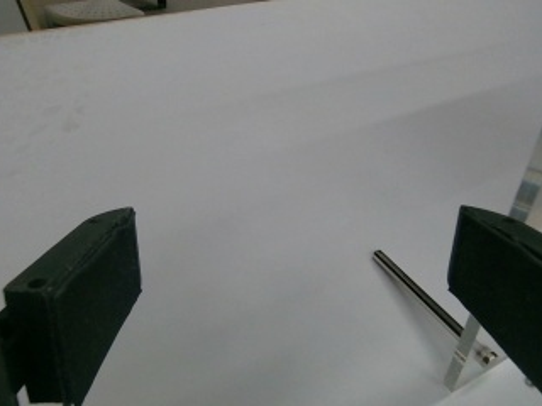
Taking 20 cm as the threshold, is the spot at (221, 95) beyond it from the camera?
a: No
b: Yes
b
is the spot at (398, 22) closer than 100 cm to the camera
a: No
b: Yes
b
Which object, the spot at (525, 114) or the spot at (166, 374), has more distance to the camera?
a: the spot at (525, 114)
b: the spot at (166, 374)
a
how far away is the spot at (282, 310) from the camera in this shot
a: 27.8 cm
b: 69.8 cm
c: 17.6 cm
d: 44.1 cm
c
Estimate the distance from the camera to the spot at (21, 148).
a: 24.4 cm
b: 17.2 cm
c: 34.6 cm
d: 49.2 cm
a
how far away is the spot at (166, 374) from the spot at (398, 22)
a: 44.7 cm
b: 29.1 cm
a
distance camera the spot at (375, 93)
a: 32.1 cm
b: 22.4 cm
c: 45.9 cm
a
